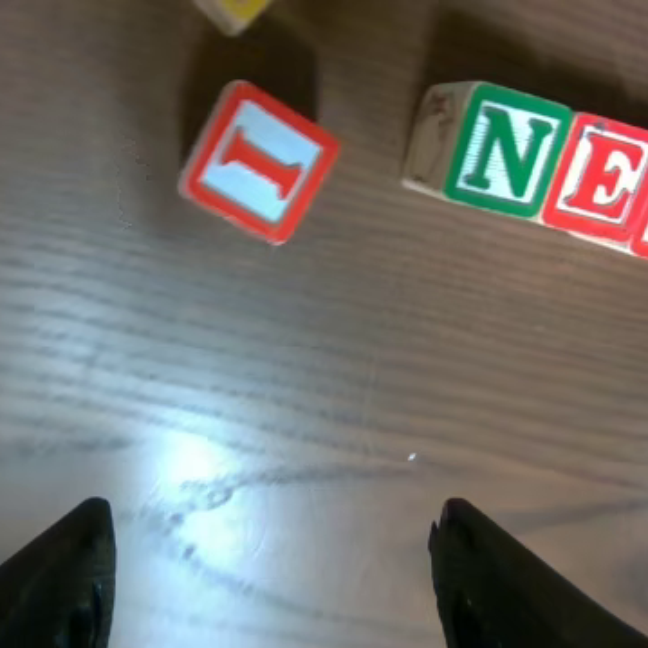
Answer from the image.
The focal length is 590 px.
- What is the projected distance from the fingertips to the red-framed cube at 262,156 along the approach direction (m)?
- ~0.08 m.
- In the wrist view, how should the gripper be shifted to sit in line with the red-framed cube at 262,156 (m)?
- Left by 0.00 m / up by 0.05 m.
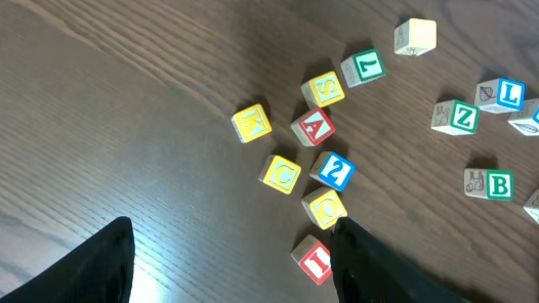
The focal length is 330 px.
- What is the projected distance from the fingertips to the yellow-faced block at 322,89 along the approach direction (m)?
- ~0.25 m.
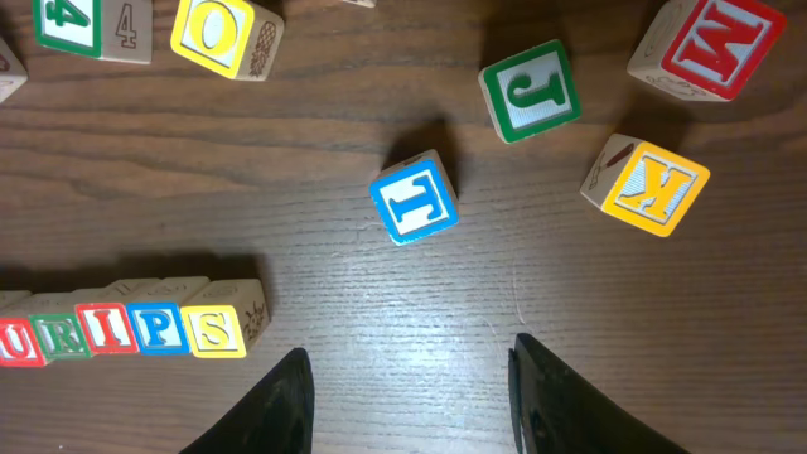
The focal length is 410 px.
- What is the projected distance from the fingertips to the yellow-faced block at 211,320 along the approach direction (m)?
- ~0.09 m.
